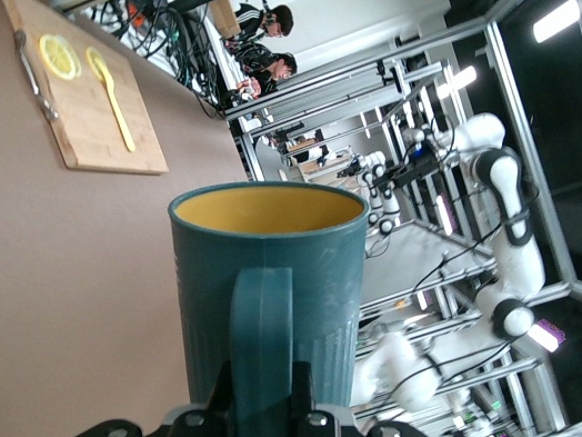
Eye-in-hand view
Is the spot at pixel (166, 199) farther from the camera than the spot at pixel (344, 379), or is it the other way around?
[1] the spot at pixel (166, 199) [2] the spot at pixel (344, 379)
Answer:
1
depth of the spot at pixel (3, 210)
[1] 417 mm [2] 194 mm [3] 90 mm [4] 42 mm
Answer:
1
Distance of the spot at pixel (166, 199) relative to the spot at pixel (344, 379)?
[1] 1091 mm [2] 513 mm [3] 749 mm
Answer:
3
